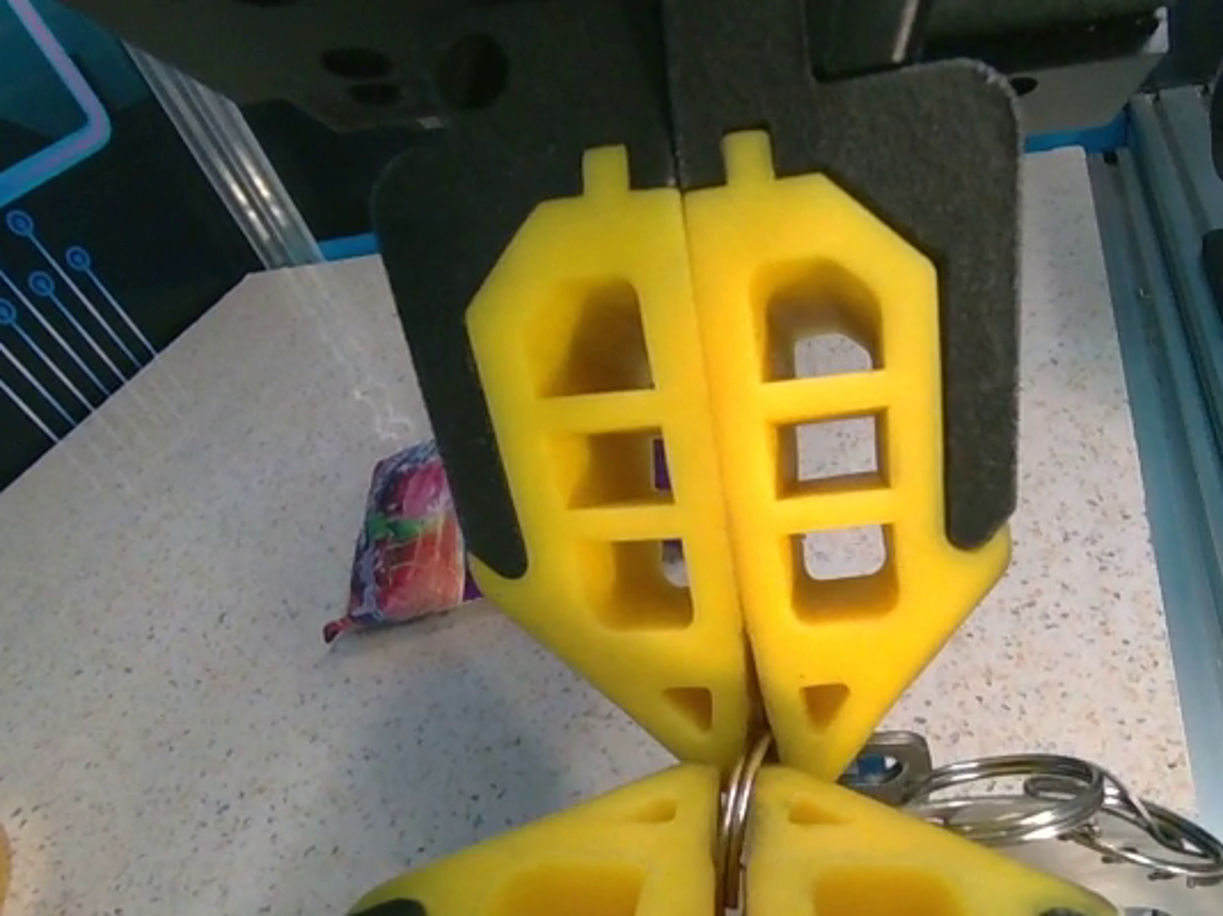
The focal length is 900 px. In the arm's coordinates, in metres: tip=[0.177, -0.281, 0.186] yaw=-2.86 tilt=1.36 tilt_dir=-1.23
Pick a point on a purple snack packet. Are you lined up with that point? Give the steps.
Purple snack packet: at (411, 539)
Spot straight below the gripper: (731, 814)
Error right in the image ≈ -0.181 m
Error up in the image ≈ 0.232 m
Image right, in the arm's axes = (cos(yaw), sin(yaw)) = (cos(-2.86), sin(-2.86)) = (-0.961, -0.278)
Image up, in the arm's axes = (-sin(yaw), cos(yaw)) = (0.278, -0.961)
Move = error right × image right + error up × image up = -0.181 × (-0.961, -0.278) + 0.232 × (0.278, -0.961) = (0.238, -0.173) m
New position = tip + move = (0.177, -0.281) + (0.238, -0.173) = (0.415, -0.454) m
Length of the move = √(0.238² + (-0.173)²) = 0.294 m
Lined up (within 0.02 m)? 0.294 ≥ 0.02, so no
